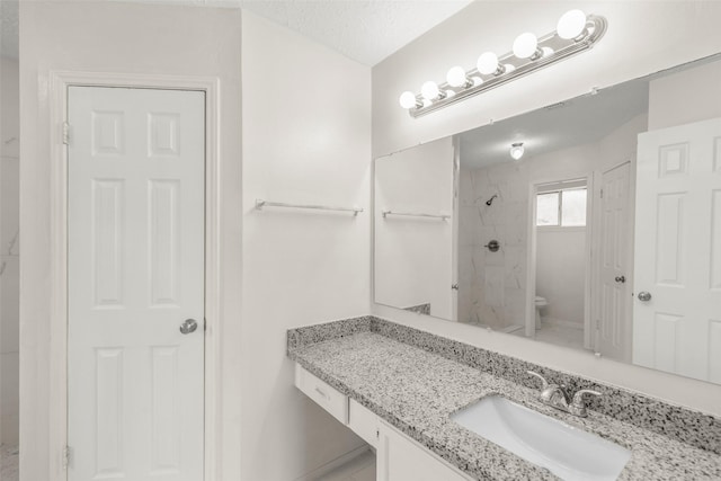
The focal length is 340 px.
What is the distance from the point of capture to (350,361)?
1.56 m

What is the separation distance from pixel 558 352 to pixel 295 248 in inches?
49.1

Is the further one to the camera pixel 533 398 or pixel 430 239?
pixel 430 239

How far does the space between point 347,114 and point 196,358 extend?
1.52 meters

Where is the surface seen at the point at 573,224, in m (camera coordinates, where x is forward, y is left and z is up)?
(1.25, -0.79, 0.06)

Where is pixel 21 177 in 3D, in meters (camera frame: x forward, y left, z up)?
(1.46, 1.46, 0.27)

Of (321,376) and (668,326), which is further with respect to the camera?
(321,376)

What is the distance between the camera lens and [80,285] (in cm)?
151

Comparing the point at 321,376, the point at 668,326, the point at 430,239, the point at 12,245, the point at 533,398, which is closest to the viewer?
the point at 668,326

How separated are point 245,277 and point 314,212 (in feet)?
1.63

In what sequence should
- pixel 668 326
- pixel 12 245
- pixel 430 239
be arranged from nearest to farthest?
pixel 668 326 < pixel 430 239 < pixel 12 245

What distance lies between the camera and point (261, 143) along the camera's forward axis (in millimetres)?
1656

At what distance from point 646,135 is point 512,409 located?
1.00m

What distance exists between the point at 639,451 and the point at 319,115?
185 cm

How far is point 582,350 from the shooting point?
3.91 feet

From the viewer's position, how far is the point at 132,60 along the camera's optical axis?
1522 mm

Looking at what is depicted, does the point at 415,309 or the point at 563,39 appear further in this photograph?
the point at 415,309

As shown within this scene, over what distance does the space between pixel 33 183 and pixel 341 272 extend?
1.47 metres

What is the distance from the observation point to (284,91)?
1.73 meters

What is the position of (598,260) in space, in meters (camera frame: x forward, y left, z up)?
(1.19, -0.84, -0.07)

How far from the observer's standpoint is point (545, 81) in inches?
50.8

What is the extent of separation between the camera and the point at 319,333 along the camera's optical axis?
72.7 inches

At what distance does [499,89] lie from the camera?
1434 millimetres
